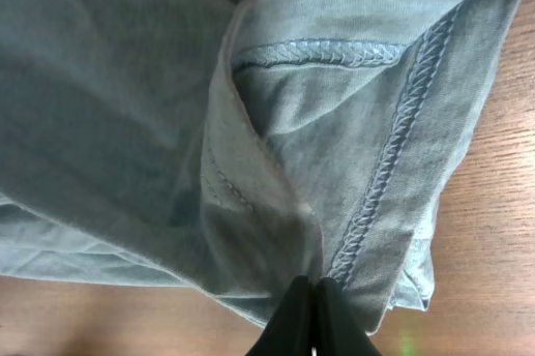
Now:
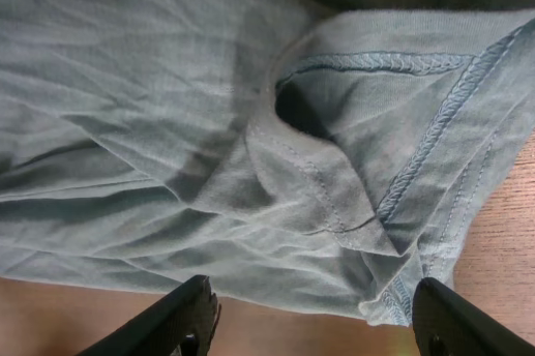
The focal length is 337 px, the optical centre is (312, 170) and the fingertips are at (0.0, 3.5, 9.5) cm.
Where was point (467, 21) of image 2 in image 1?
[395, 0]
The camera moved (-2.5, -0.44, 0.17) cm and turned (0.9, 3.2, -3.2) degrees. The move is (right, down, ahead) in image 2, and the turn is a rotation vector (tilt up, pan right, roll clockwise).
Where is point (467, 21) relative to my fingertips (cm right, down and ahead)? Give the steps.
Same point in image 1: (395, 0)
Lens distortion: small
Without the rotation = (395, 0) rotated by (-0.9, -3.2, 3.2) degrees = (384, 13)
Disparity in x = 384 - 467 = -83 px
Pixels from centre = 384 - 312 = 72 px
Depth = (focal length * move right - pixels from centre * move ahead) / disparity = (337 * (-2.5) - 72 * 0.17) / (-83) = (-842.5 - 12.24) / (-83) = -854.74 / (-83) = 10.3 cm
Right of the camera = (x - centre x) * depth / focal length = (467 - 312) * 10.3 / 337 = 4.7 cm
Down from the camera = (y - centre y) * depth / focal length = (21 - 170) * 10.3 / 337 = -4.6 cm
From the fingertips = (right, down, depth) - fingertips = (4.7, -4.6, 10.3) - (0.0, 3.5, 9.5) = (4.7, -8.1, 0.8) cm
Between the fingers? no
